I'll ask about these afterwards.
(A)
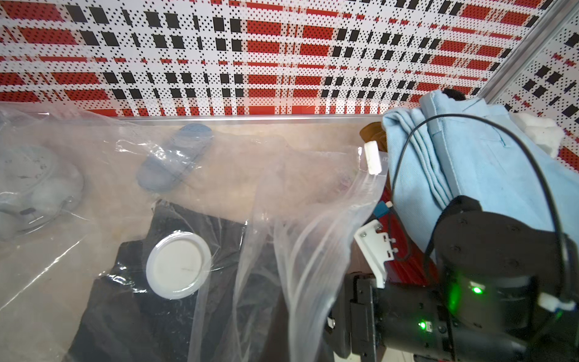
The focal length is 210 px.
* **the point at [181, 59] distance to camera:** 43 centimeters
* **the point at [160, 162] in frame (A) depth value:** 37 centimeters
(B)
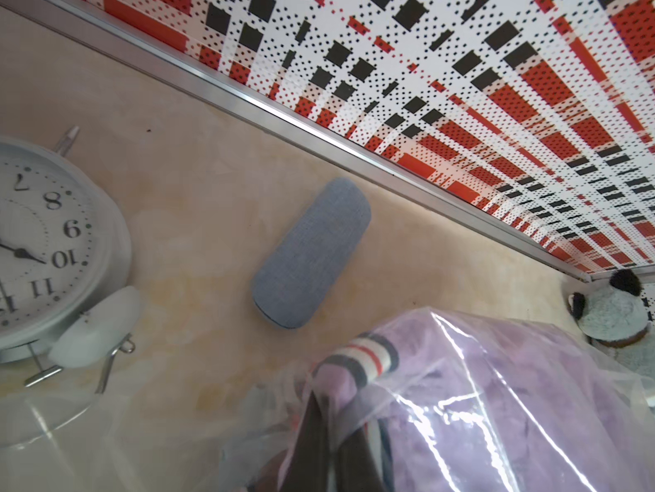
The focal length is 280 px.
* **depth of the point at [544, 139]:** 35 centimeters
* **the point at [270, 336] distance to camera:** 25 centimeters
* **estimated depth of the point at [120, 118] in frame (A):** 49 centimeters
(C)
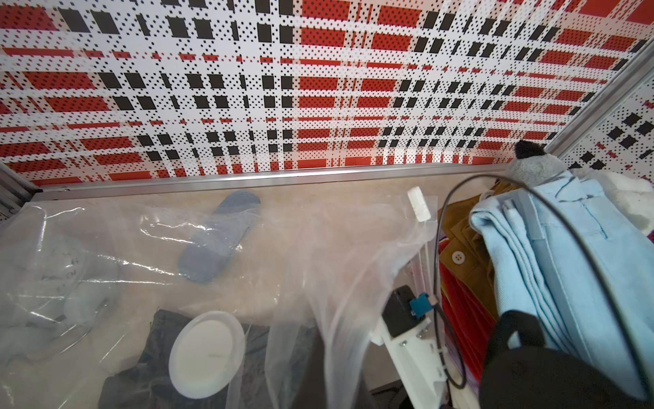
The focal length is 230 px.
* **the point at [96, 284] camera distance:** 28 centimeters
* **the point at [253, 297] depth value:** 34 centimeters
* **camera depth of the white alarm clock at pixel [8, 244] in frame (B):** 14 centimeters
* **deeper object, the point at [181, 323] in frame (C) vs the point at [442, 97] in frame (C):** The point at [442, 97] in frame (C)
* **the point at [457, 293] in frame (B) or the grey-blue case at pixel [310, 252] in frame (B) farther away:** The point at [457, 293] in frame (B)
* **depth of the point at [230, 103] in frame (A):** 53 centimeters
